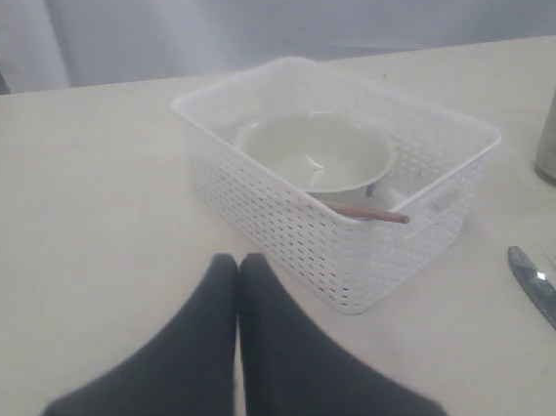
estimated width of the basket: 245 millimeters.
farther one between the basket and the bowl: The bowl.
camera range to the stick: 269 millimeters.
